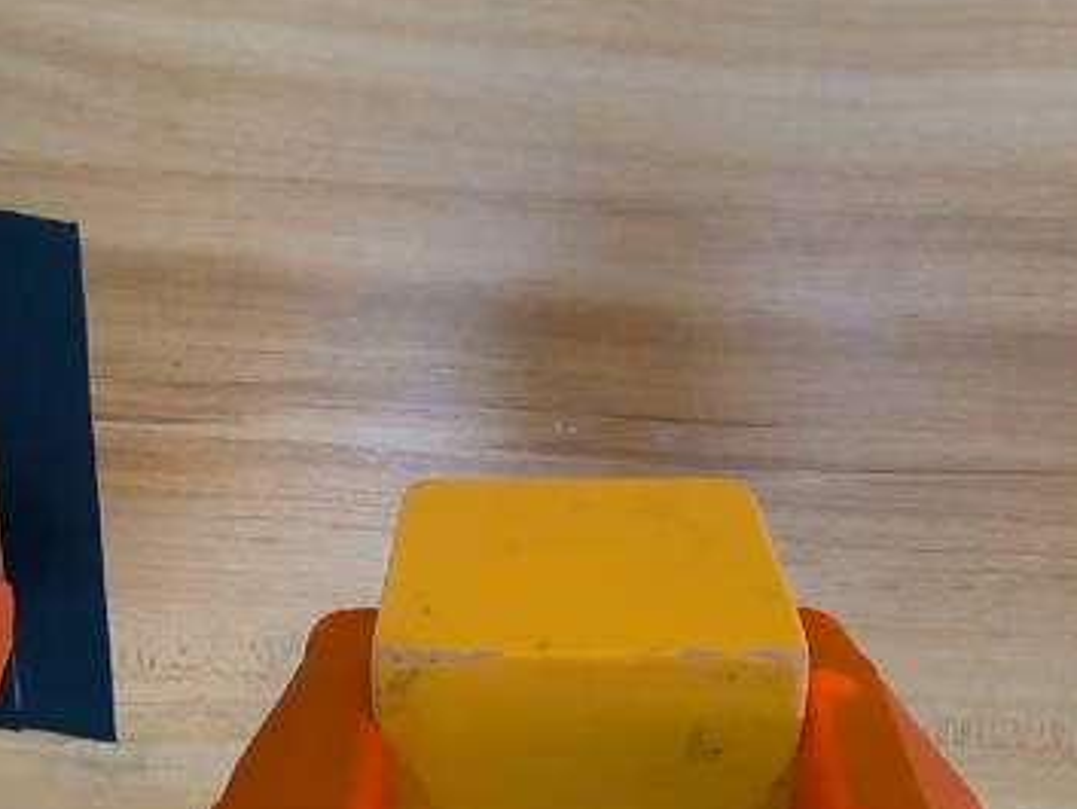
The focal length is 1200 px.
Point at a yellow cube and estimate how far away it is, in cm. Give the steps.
Pixel: (593, 639)
Edge pixels: (376, 715), (800, 715)
Size in pixels = 800 - 376 = 424 px
Actual size ~ 4.0 cm
Depth = focal length * actual size / size in pixels = 1200 * 4.0 / 424 = 11.3 cm
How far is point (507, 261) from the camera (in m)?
0.203
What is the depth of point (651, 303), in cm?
20.4
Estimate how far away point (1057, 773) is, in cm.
23.3
